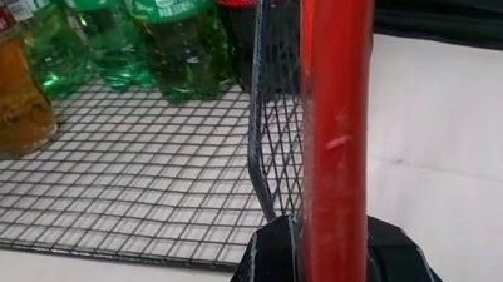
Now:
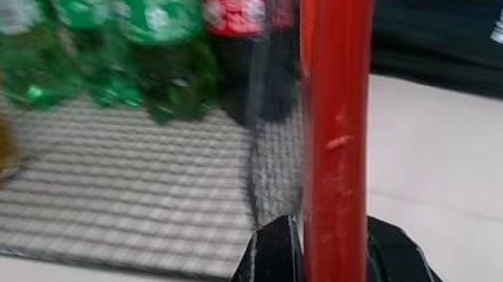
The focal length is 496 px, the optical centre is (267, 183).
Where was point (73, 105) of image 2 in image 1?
[86, 91]
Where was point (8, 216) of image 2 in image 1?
[23, 209]
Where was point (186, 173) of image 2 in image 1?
[202, 154]
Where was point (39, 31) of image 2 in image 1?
[45, 17]
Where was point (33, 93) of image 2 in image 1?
[44, 81]
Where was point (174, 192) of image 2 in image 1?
[191, 174]
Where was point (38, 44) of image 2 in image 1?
[45, 30]
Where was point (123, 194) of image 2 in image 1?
[138, 180]
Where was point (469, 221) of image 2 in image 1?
out of view
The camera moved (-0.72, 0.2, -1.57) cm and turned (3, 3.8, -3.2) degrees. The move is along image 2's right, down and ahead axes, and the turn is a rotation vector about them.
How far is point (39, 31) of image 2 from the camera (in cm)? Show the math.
Match in image 1: (45, 17)
Lens distortion: small
Corrected for the turn = (45, 17) rotated by (-3, -3.8, 3.2) degrees = (18, 27)
Parallax in x = 18 - 39 = -21 px
Pixels from centre = 18 - 267 = -249 px
Depth = (focal length × move right - pixels from centre × move ahead) / parallax = (496 × (-0.72) - (-249) × (-1.57)) / (-21) = (-357.12 - 390.93) / (-21) = -748.05 / (-21) = 35.6 cm
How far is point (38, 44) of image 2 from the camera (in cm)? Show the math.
Match in image 1: (45, 30)
Lens distortion: small
Corrected for the turn = (45, 30) rotated by (-3, -3.8, 3.2) degrees = (17, 40)
Parallax in x = 17 - 38 = -21 px
Pixels from centre = 17 - 267 = -250 px
Depth = (focal length × move right - pixels from centre × move ahead) / parallax = (496 × (-0.72) - (-250) × (-1.57)) / (-21) = (-357.12 - 392.5) / (-21) = -749.62 / (-21) = 35.7 cm
